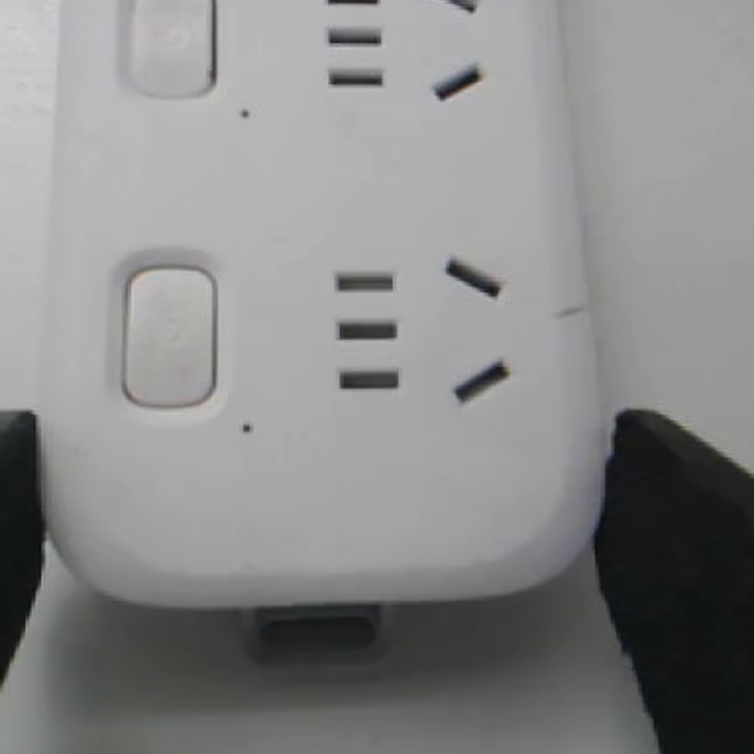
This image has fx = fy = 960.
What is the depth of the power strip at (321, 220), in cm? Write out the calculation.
Physical size ≈ 7.0 cm
Opposite edges: (53, 220), (576, 220)
Size in the image = 576 - 53 = 523 px
Depth = focal length * physical size / size in the image = 960 * 7.0 / 523 = 12.8 cm
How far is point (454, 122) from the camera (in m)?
0.135
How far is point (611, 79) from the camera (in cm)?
17.4
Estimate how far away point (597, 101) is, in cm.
17.2
